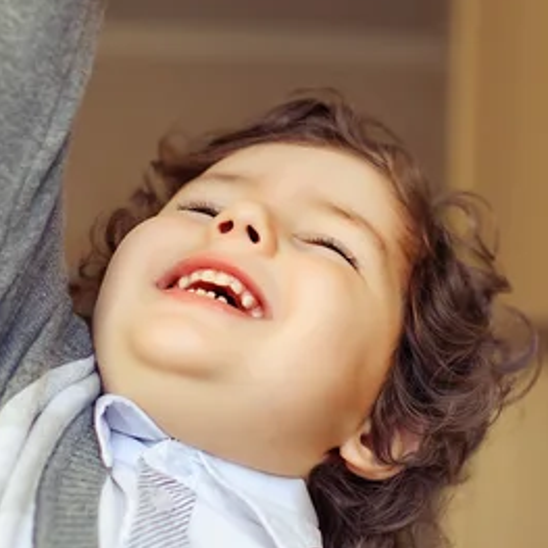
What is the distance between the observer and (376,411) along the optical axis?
84 cm

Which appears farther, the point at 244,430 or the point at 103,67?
the point at 103,67

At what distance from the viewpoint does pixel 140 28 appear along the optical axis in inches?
119

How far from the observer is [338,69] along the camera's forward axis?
118 inches

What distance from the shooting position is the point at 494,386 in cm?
93

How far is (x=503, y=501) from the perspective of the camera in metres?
2.10

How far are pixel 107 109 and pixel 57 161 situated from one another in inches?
93.3

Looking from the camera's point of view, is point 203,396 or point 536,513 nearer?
point 203,396

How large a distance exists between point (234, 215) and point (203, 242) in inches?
0.8

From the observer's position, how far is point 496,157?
78.0 inches

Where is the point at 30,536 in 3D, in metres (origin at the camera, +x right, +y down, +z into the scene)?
(-0.11, 0.12, 0.68)

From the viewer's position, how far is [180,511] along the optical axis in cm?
70

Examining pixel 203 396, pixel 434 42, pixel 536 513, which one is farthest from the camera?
pixel 434 42

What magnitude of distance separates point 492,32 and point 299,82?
3.38ft

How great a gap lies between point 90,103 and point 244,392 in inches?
93.8

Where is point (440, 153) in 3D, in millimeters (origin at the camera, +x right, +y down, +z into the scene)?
(330, -239, 2962)

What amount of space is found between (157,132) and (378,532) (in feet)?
7.22

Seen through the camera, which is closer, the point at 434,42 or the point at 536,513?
the point at 536,513

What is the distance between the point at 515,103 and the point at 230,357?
1303mm

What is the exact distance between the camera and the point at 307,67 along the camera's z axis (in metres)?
3.03

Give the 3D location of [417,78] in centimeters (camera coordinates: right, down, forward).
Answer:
(29, -39, 301)

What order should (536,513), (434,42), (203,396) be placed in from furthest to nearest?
1. (434,42)
2. (536,513)
3. (203,396)

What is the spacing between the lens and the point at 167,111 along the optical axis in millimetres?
3029
